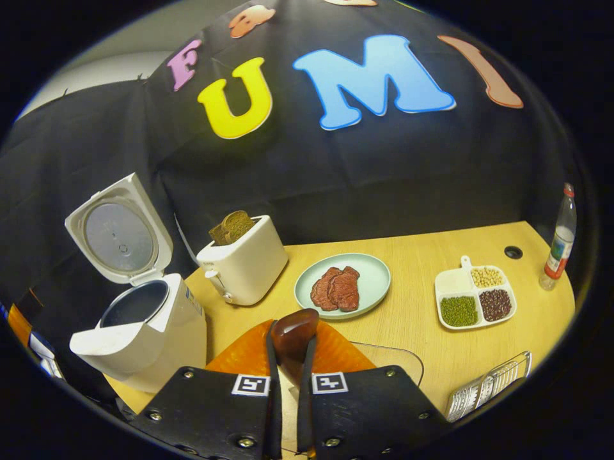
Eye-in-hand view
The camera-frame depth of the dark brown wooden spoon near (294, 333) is 10 centimetres.
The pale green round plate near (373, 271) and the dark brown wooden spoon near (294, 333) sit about 37 centimetres from each other.
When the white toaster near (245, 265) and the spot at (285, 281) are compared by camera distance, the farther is the spot at (285, 281).
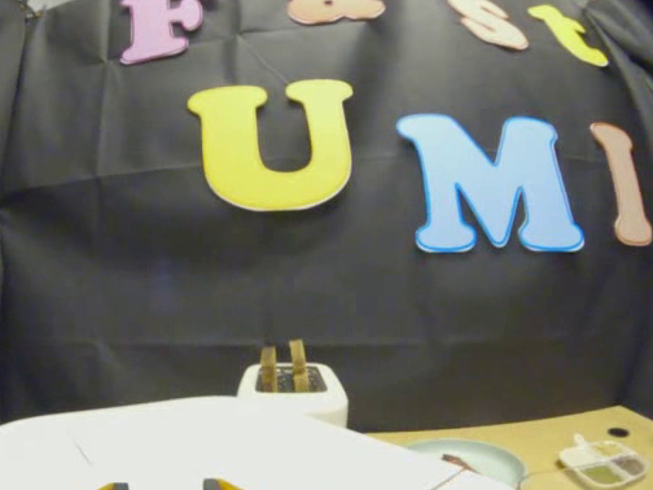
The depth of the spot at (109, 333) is 76 centimetres.
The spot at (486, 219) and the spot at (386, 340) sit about 35 centimetres from each other.
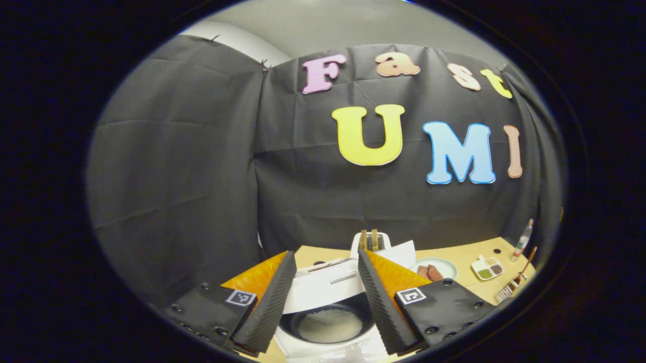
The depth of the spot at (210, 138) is 64 centimetres.
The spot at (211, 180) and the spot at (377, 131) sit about 86 centimetres from each other.
